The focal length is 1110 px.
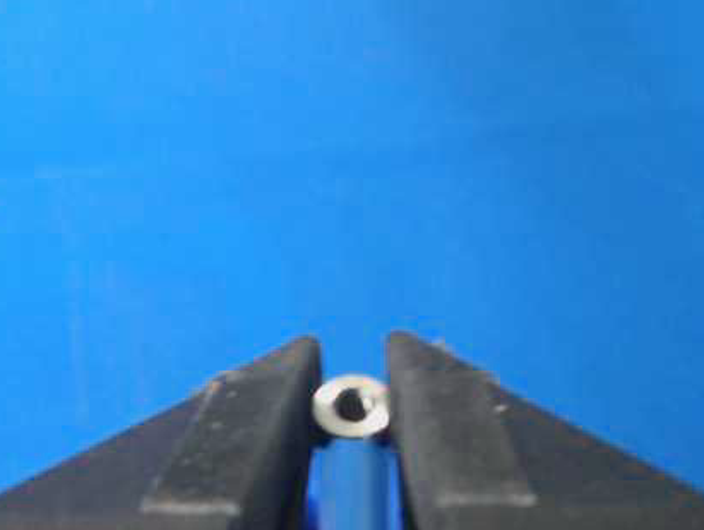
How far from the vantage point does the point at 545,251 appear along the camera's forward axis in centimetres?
30.1

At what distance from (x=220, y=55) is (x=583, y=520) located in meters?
0.285

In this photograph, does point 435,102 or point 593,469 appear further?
point 435,102

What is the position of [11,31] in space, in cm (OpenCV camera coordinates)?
(-10.9, -7.4, 36.2)

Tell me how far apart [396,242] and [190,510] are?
0.211m

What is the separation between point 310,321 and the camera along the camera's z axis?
0.288 m

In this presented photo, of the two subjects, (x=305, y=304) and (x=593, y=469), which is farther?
(x=305, y=304)

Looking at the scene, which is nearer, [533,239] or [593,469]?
[593,469]

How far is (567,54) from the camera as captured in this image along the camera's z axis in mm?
356

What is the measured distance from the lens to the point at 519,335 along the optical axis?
28.4 centimetres

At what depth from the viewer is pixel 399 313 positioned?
0.952 feet

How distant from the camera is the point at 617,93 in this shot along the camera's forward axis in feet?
1.128

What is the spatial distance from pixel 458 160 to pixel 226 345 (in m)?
0.091

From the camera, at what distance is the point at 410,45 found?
0.362m

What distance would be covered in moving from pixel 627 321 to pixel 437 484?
0.190 metres

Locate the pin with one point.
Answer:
(355, 496)

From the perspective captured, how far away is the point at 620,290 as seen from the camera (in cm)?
29.0

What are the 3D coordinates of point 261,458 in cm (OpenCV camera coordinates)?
(-0.9, 2.0, 11.3)
